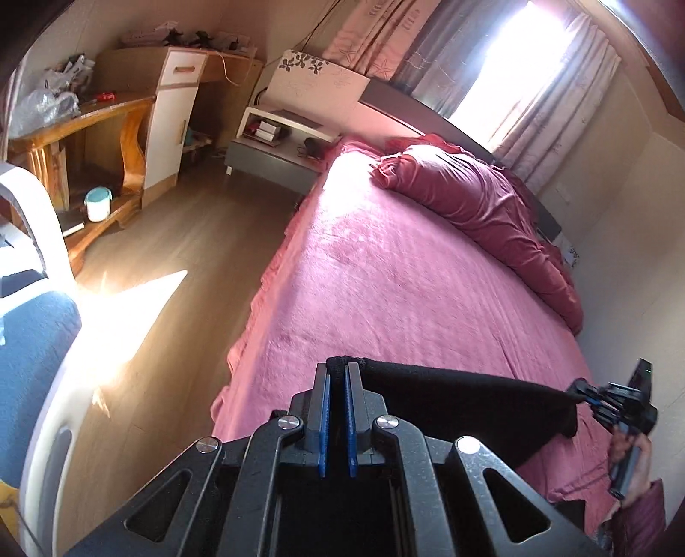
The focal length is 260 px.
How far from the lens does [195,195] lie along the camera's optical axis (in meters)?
1.126

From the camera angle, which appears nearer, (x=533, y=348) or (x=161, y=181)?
(x=533, y=348)

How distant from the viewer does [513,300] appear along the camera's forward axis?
0.791m

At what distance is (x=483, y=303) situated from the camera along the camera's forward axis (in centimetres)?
63.0

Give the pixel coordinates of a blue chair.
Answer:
(30, 364)

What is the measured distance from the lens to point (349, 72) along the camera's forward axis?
3.599ft

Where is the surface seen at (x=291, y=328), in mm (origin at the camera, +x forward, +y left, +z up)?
(337, 58, -39)

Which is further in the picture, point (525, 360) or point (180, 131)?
point (180, 131)

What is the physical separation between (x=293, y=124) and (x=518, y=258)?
1.312 meters

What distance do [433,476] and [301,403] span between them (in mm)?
57

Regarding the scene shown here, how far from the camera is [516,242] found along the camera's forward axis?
3.143 ft

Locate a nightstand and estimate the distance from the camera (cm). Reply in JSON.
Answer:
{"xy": [278, 146], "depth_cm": 129.0}

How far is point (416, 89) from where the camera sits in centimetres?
118.6

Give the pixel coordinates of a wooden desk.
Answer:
(86, 129)

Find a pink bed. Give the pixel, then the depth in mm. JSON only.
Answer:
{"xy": [407, 279], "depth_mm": 515}

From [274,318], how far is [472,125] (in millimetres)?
1766

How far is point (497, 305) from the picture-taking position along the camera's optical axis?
67.8cm

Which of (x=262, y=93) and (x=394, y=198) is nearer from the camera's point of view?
(x=394, y=198)

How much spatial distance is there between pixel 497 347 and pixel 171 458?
2.707 ft

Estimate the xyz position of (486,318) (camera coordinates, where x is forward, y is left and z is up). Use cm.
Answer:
(58.1, -37.4, -4.9)

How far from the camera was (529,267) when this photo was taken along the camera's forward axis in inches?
38.92
